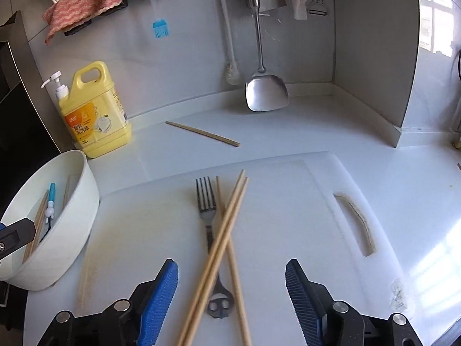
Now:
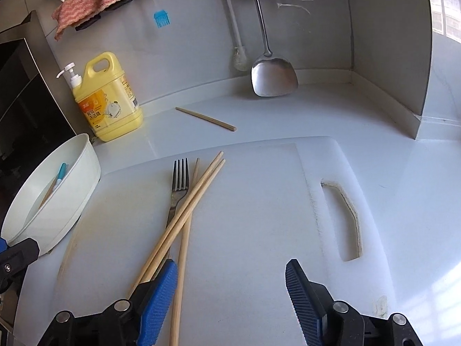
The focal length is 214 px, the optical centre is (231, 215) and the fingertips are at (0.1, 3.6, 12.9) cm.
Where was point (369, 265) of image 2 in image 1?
[382, 258]
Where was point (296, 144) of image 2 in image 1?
[304, 160]
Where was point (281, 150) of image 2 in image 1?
[294, 166]
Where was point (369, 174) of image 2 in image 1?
[366, 183]
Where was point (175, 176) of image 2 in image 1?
[200, 195]
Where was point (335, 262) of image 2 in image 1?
[359, 257]
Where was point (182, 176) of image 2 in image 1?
[207, 195]
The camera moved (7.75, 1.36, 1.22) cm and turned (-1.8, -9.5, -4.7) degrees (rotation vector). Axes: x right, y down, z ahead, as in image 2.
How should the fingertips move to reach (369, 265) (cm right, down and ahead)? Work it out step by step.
Same point in image 1: (382, 258)
Lens distortion: too large to triangulate
Depth by eye ≈ 15.1 cm
Right of the camera ≈ 11.7 cm
Down from the camera ≈ 4.3 cm
Offset = (right, down, depth) - fingertips = (11.7, 4.3, 15.1) - (0.1, 3.6, 12.9) = (11.6, 0.7, 2.2) cm
Is that point where the fingertips would close? no
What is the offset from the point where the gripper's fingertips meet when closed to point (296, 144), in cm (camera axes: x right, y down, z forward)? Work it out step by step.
Same point in image 1: (304, 160)
Lens distortion: small
Without the rotation = (304, 160) rotated by (1.8, 9.5, 4.7) degrees = (352, 156)
Disparity in x = 352 - 296 = 56 px
Pixels from centre = 352 - 231 = 121 px
Depth = (focal length * move right - pixels from centre * move ahead) / disparity = (214 * 7.75 - 121 * 1.22) / 56 = (1658.5 - 147.62) / 56 = 1510.88 / 56 = 27.0 cm
Right of the camera ≈ 8.8 cm
Down from the camera ≈ -9.7 cm
Offset = (right, down, depth) - fingertips = (8.8, -9.7, 27.0) - (0.1, 3.6, 12.9) = (8.7, -13.3, 14.1) cm
Is that point where the fingertips would close? no
